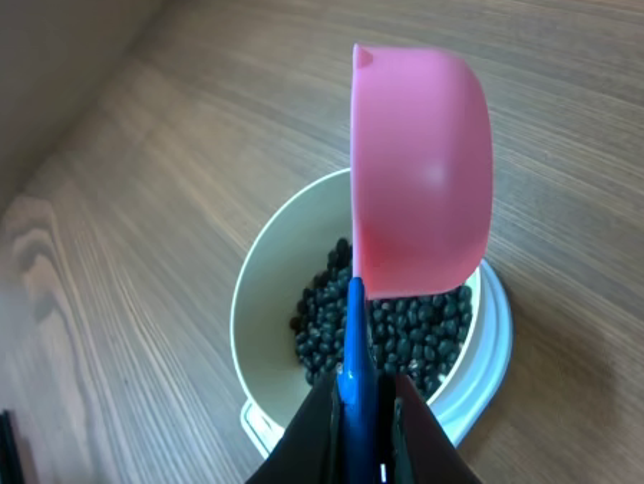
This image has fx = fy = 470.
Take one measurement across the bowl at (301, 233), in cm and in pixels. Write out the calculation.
Physical size ≈ 14.5 cm
Edge pixels: (254, 404), (314, 182)
Size in the image = √((314 - 254)² + (404 - 182)²) = 230 px
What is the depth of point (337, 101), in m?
0.496
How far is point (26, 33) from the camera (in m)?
0.719
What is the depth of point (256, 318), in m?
0.318
